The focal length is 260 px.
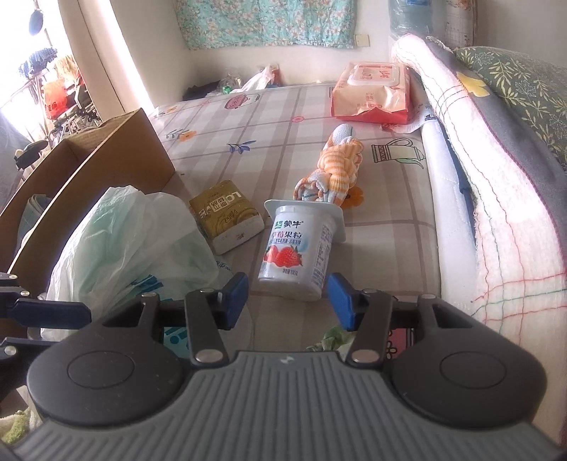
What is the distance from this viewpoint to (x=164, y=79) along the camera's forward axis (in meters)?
1.485

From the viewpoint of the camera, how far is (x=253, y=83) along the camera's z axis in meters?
1.504

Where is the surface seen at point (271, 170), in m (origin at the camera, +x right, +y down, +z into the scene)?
(-0.019, -0.059, 0.335)

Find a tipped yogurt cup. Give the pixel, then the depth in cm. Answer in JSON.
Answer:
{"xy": [299, 248], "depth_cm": 18.5}

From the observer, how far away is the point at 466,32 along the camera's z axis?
99.6 cm

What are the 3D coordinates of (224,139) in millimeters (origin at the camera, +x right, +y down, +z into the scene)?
(-103, -126, 420)

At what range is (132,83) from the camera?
4.317 ft

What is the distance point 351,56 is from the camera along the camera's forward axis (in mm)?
1509

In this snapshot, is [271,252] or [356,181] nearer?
[271,252]

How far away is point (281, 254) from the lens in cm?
18.5

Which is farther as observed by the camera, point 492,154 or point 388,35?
point 388,35

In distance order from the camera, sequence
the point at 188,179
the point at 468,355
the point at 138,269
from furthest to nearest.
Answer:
the point at 188,179, the point at 138,269, the point at 468,355

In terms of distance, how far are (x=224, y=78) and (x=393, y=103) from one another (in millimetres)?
1713

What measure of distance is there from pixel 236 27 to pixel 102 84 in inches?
38.32

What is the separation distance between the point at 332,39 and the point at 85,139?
159.1 centimetres

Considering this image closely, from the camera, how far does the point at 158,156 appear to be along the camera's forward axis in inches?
13.67

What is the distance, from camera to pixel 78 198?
22.5 cm

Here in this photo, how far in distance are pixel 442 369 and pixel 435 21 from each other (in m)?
1.721
